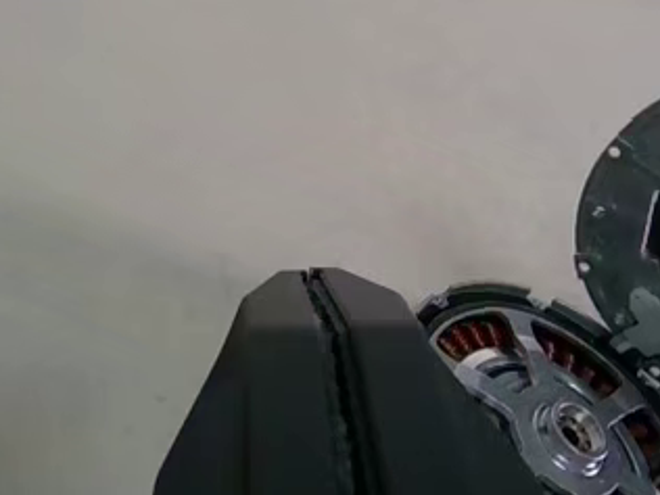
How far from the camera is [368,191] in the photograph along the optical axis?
0.989 feet

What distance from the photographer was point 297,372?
0.071 metres

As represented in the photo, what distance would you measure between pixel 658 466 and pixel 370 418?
0.158 meters

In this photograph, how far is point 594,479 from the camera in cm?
19.6

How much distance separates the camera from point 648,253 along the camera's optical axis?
0.685 ft

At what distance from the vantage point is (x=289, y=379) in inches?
2.77

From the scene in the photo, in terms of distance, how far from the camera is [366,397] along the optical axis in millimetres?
69

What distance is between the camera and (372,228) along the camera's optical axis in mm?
289

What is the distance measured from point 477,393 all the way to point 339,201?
109 millimetres

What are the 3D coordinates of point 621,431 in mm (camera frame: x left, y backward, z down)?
(-68, -206, 43)

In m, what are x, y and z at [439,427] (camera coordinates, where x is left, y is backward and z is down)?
(-0.009, -0.068, 0.014)

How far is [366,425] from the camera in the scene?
0.219ft

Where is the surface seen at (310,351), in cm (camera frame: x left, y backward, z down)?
(0.2, -7.4, 0.9)

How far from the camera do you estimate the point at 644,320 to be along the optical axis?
215 millimetres
